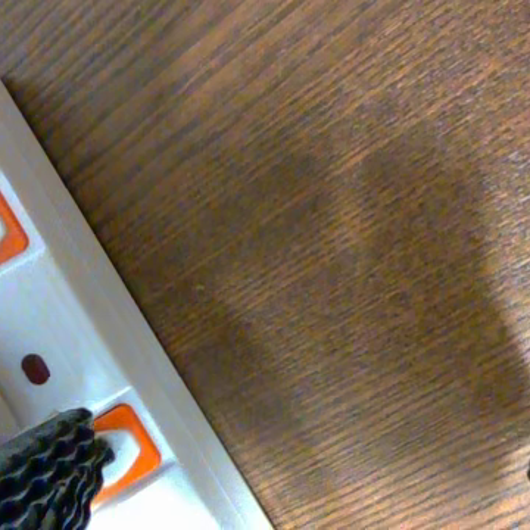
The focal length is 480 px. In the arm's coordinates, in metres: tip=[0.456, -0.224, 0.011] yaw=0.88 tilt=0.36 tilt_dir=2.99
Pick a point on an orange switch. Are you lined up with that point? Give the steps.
Orange switch: at (118, 426)
Where the gripper would land: (342, 396)
Error right in the image ≈ -0.045 m
Error up in the image ≈ -0.001 m
Image right, in the arm's axes = (cos(yaw), sin(yaw)) = (cos(0.88), sin(0.88)) = (0.637, 0.771)
Image up, in the arm's axes = (-sin(yaw), cos(yaw)) = (-0.771, 0.637)
Move = error right * image right + error up * image up = -0.045 * (0.637, 0.771) + (-0.001) * (-0.771, 0.637) = (-0.028, -0.035) m
New position = tip + move = (0.456, -0.224) + (-0.028, -0.035) = (0.428, -0.259) m
Distance to move = sqrt((-0.028)^2 + (-0.035)^2) = 0.045 m
Lined up (within 0.02 m)? 0.045 >= 0.02, so no
